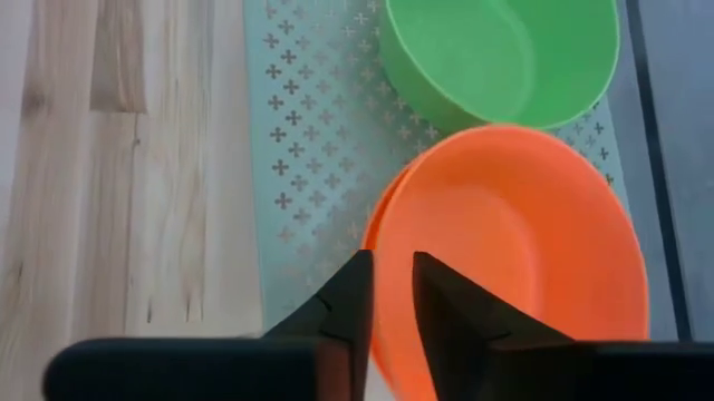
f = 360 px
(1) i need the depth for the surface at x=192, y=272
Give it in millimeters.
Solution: It's roughly 278 mm from the lens.
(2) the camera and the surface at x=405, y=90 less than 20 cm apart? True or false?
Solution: true
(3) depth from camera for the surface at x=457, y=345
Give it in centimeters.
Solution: 7.0 cm from the camera.
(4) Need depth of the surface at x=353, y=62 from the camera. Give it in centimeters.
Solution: Around 18.6 cm.
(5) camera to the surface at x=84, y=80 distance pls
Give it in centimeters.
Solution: Maybe 27.9 cm.
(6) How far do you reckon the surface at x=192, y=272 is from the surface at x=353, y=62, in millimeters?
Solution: Roughly 201 mm in a straight line.
